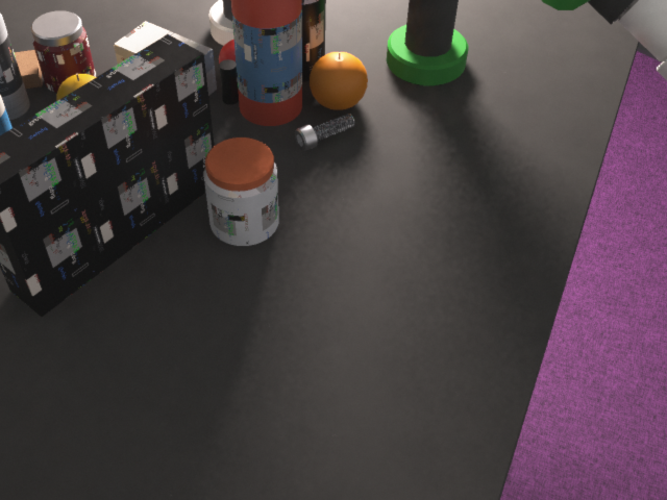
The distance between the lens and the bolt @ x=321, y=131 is 1088 mm.
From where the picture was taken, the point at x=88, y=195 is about 866 mm away.
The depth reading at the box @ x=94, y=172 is 856 mm.
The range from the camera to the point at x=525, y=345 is 898 mm.
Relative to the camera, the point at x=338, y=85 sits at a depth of 1098 mm.
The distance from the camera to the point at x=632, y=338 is 1970 mm.
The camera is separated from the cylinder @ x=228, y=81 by 1124 mm.
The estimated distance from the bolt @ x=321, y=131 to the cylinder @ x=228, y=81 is 152 mm.
